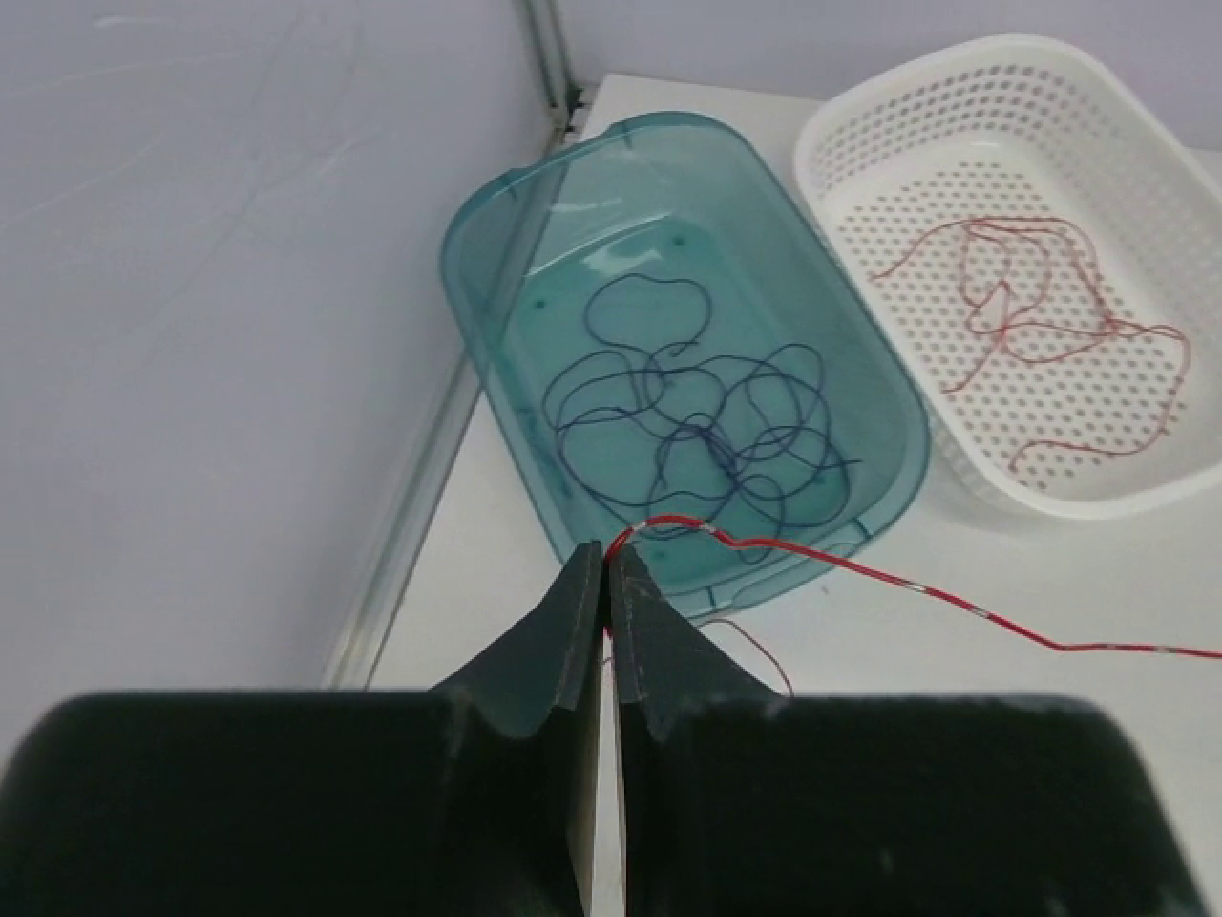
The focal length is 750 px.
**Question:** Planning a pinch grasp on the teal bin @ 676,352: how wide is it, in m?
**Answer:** 0.251

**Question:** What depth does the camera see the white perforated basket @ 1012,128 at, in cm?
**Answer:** 59.9

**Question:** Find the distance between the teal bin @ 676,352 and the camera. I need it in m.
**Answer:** 0.588

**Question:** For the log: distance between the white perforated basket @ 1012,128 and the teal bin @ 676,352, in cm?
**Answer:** 32.9

